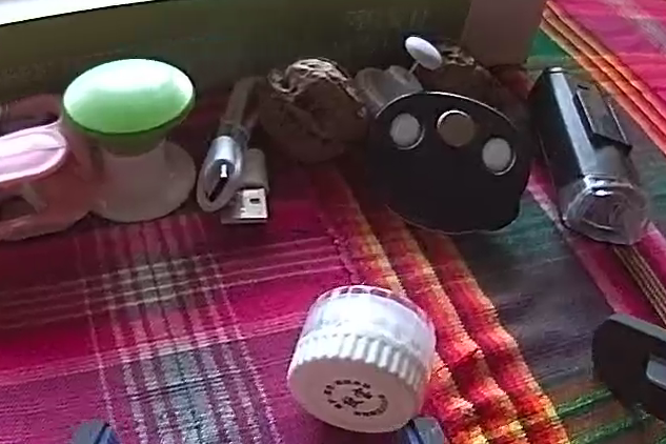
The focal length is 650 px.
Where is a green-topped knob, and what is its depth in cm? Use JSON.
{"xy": [127, 102], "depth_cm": 15.2}
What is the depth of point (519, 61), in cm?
23.1
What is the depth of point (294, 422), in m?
0.13
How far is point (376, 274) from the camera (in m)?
0.16
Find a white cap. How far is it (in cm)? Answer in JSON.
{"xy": [361, 363], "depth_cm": 11.3}
